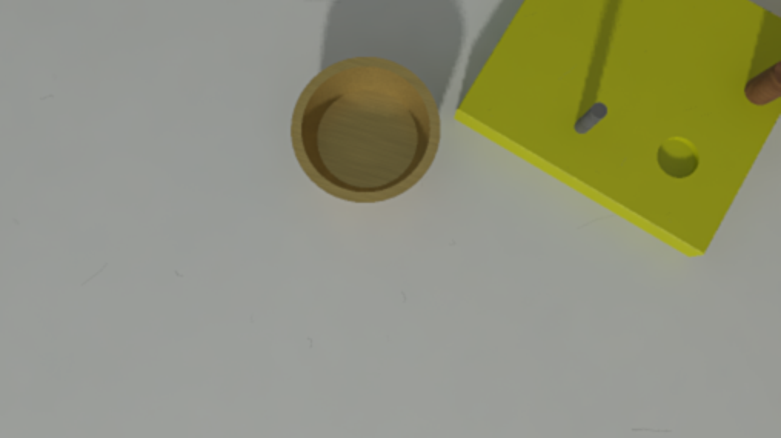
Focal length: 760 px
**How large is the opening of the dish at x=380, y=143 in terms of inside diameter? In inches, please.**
2.0

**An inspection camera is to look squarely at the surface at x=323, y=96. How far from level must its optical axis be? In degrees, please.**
15

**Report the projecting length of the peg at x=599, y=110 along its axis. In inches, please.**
1.1

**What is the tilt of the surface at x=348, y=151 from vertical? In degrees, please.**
90

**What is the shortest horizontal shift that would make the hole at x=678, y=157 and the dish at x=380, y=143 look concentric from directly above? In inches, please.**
4.9

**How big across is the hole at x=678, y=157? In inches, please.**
0.7

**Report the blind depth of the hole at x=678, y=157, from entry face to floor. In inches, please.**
0.2

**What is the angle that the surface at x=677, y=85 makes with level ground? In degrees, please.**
0

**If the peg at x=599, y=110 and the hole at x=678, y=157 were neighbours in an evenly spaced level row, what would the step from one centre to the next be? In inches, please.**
1.6

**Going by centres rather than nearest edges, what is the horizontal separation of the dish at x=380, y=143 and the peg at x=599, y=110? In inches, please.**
3.4

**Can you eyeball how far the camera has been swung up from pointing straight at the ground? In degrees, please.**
6

